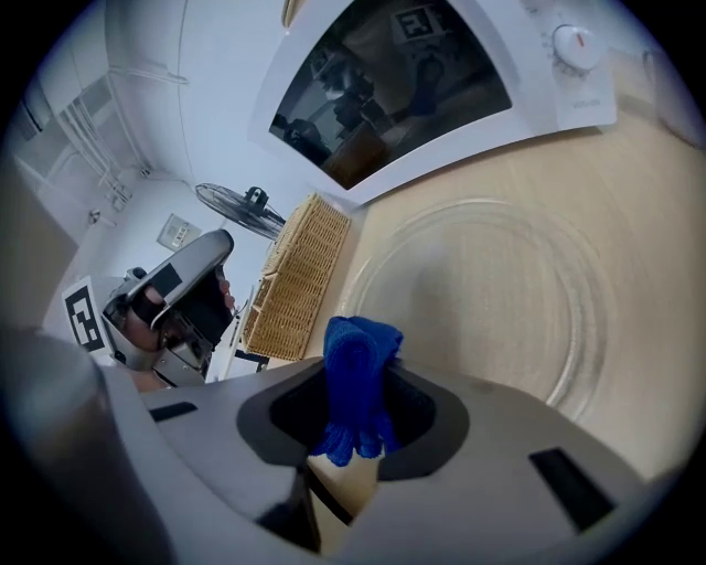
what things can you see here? microwave, wicker basket, blue cloth, clear glass plate, fan, another gripper device, black and white markers
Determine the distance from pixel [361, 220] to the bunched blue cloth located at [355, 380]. Around 0.29 meters, point to point.
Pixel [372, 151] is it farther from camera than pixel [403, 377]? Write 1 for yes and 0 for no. 1
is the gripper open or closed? closed around something
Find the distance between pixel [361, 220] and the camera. 0.32 meters, roughly.
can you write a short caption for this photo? a gripper's view of a tabletop with household items on it, seen through a round fisheye lens.
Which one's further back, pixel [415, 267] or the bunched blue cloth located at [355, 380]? Pixel [415, 267], I'd say.
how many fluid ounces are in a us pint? there are 16 us fluid ounces in a us pint.
